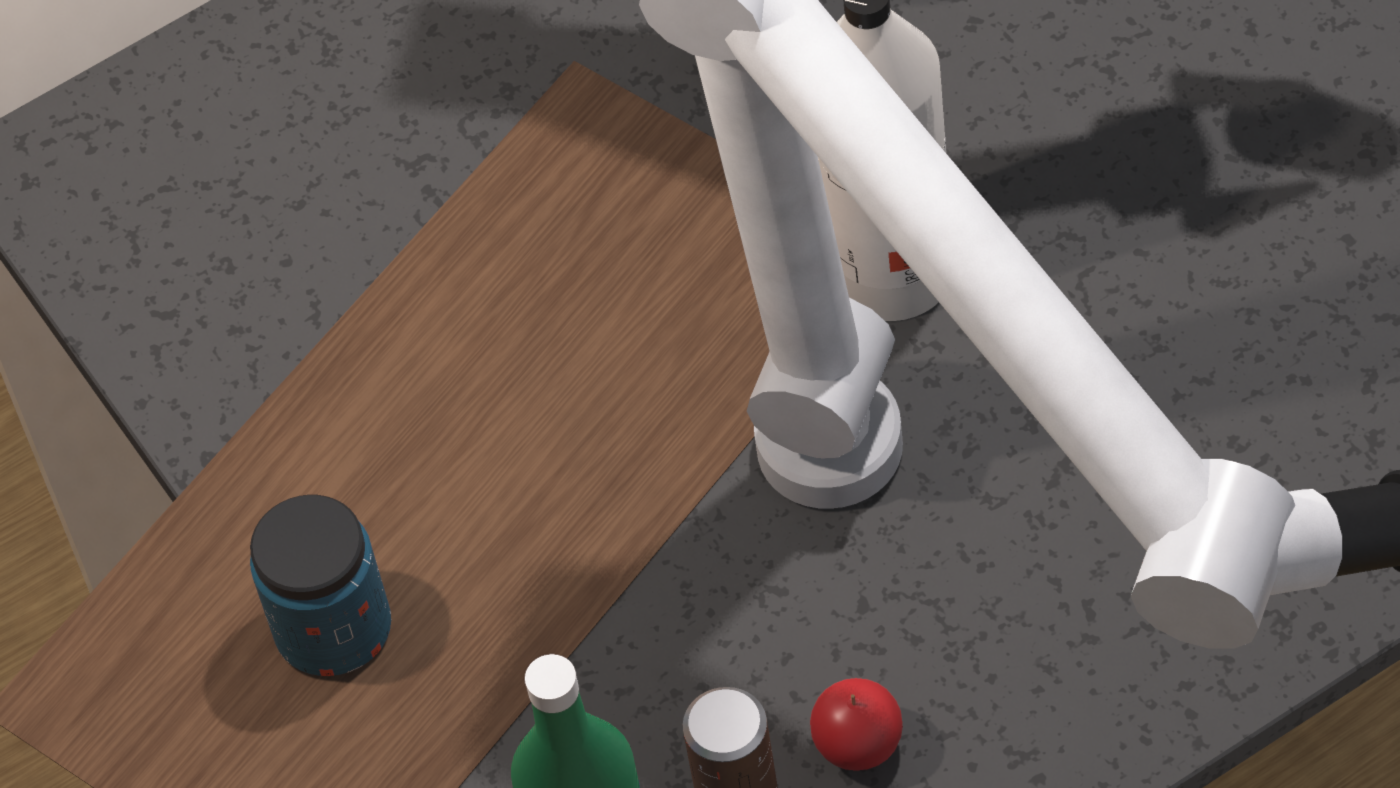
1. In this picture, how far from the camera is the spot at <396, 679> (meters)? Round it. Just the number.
3.0
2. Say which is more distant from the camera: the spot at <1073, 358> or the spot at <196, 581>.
spot at <196, 581>
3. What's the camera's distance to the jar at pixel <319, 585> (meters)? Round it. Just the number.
2.9
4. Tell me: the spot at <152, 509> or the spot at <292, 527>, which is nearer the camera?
spot at <292, 527>
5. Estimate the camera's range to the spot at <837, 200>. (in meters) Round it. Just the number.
3.0
